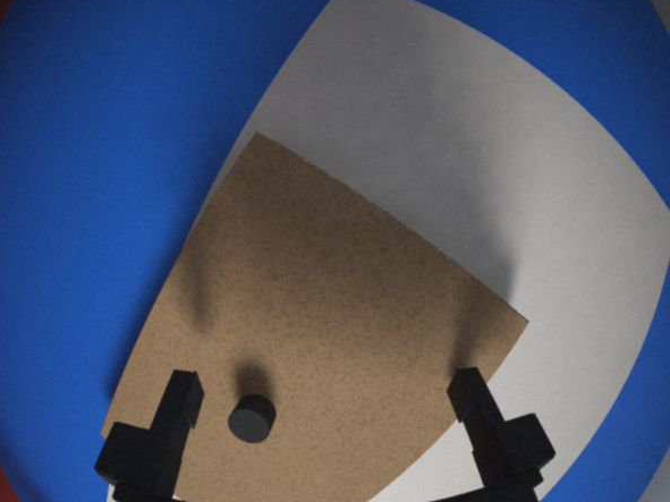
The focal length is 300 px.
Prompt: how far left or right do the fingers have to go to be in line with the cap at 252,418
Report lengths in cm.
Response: 3.0 cm left

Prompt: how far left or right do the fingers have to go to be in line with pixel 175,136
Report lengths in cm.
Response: 7.8 cm left

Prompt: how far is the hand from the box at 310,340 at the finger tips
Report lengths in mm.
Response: Around 21 mm

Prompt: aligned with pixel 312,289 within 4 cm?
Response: Yes

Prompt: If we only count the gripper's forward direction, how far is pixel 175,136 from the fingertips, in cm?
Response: Around 8.4 cm

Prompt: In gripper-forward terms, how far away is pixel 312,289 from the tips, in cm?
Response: Around 2.6 cm

